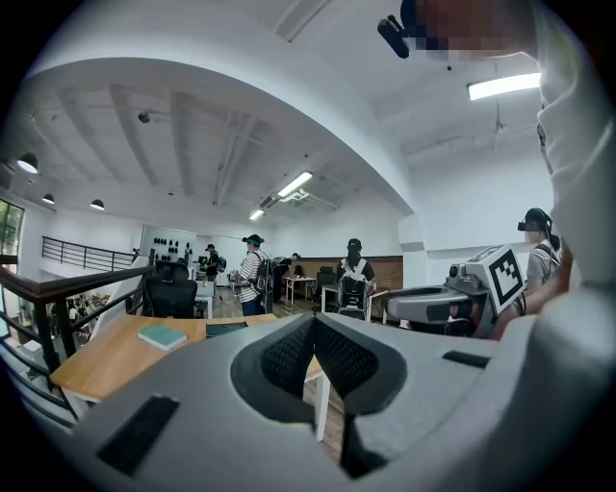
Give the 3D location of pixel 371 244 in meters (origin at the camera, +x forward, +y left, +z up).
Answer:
(3.184, -1.386, -0.014)

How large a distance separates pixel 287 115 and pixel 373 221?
9.601 ft

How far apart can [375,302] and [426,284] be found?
112.1 cm

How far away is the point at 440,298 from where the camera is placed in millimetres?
133

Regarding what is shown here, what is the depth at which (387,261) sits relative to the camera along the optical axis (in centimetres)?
286.3

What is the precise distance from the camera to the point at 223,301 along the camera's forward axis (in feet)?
11.56

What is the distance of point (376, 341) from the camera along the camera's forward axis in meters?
0.06

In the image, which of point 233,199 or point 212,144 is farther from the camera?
point 233,199

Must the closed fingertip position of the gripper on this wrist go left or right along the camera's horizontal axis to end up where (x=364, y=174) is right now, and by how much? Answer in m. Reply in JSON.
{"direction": "right", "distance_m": 0.550}

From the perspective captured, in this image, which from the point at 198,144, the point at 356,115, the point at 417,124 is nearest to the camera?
the point at 356,115

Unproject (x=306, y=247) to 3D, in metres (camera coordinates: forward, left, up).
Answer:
(4.818, 0.126, -0.117)

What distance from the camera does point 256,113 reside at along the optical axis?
728 millimetres

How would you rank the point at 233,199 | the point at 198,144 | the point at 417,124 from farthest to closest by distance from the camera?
the point at 233,199 > the point at 198,144 > the point at 417,124

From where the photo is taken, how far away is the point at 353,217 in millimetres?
3596

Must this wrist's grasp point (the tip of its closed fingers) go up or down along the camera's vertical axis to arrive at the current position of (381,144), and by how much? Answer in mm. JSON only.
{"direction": "up", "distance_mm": 1349}

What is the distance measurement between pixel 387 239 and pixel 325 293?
1822 millimetres

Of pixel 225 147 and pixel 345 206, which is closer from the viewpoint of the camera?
pixel 225 147

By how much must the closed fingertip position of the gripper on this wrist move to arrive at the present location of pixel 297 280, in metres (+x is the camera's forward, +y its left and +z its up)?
(3.931, 0.361, -0.976)

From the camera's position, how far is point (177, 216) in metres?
4.47

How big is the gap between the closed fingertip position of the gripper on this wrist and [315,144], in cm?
125.5

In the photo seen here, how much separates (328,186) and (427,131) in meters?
2.50

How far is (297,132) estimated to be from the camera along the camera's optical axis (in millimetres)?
904

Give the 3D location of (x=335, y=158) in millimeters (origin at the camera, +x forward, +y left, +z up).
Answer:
(1172, -222, 764)

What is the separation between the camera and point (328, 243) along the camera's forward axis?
413.6 cm

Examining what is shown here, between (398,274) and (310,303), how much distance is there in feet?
8.54

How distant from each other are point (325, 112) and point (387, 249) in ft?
9.04
